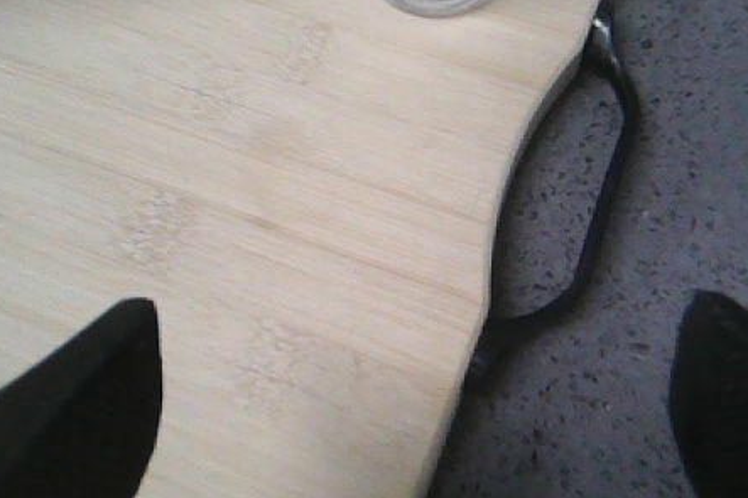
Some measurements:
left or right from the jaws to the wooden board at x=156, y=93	Left.
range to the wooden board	22 cm.
